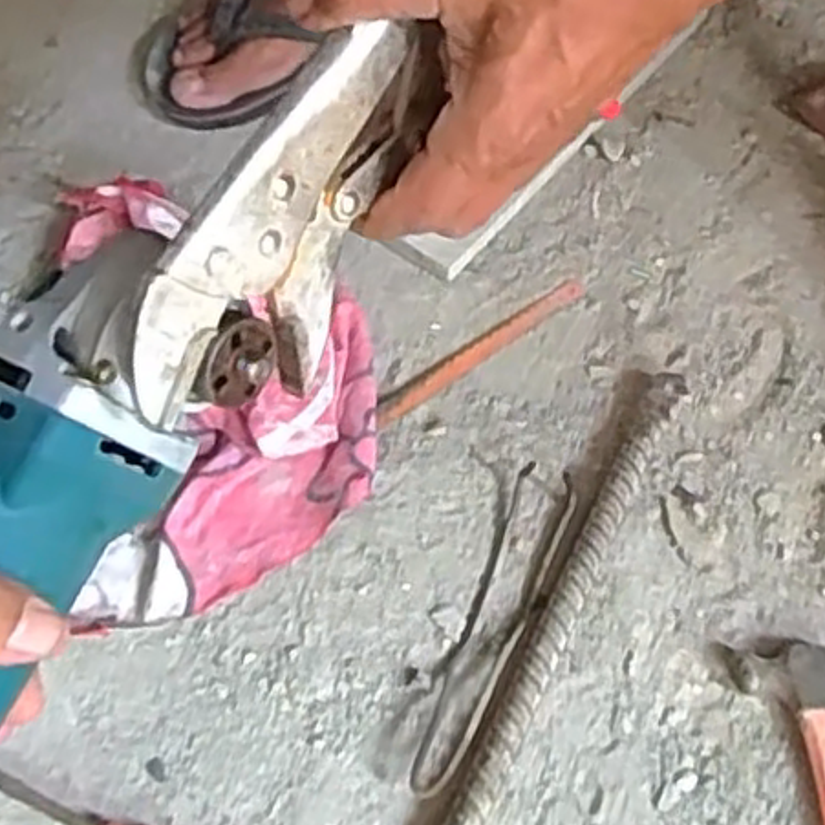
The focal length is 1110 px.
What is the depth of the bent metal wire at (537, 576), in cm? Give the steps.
Edges: (532, 468), (411, 796)
Physical span: about 17.8 cm
Span in pixels = sqrt((532 - 411)^2 + (796 - 468)^2) = 350 px
Distance from the camera = focal length * physical span / span in pixels = 1110 * 17.8 / 350 = 56.5 cm
